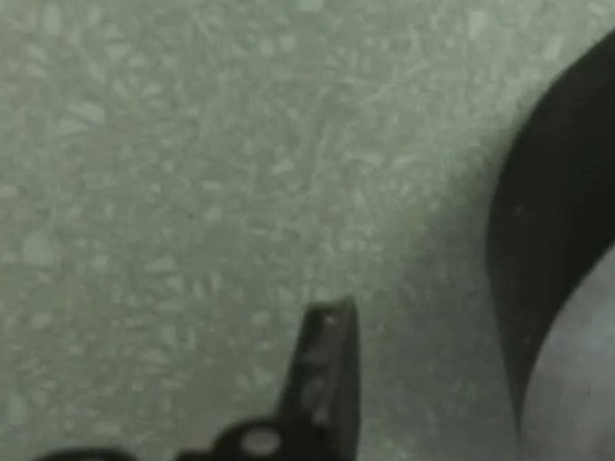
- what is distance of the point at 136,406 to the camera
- 22.6 centimeters
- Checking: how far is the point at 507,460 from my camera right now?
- 23.3 centimeters
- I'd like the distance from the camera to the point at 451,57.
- 17.3 centimeters
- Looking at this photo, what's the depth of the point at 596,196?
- 14.3 centimeters
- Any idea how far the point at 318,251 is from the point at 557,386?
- 6.6 centimeters
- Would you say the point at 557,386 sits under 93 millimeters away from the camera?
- No
